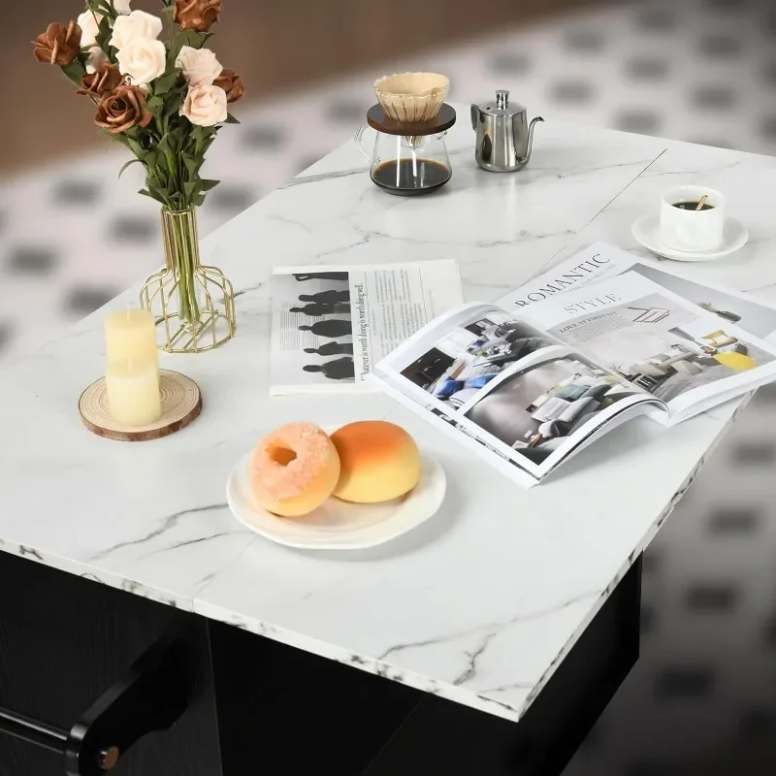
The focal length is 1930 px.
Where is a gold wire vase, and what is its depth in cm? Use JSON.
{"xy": [188, 291], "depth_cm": 205.5}
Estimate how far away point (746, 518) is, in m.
2.830
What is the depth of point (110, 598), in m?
1.823
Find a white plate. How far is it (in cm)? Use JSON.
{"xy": [340, 513], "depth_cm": 178.2}
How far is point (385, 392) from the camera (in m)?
1.966
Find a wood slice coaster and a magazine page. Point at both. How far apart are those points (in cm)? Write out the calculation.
Wood slice coaster: pixel (166, 425), depth: about 189.5 cm
Magazine page: pixel (507, 386), depth: about 192.2 cm
Difference in the image plane: about 33.9 cm
Depth difference = 192.2 - 189.5 = 2.7 cm
Distance = sqrt(difference in the image plane^2 + depth difference^2) = sqrt(33.9^2 + 2.7^2) = 34.0 cm
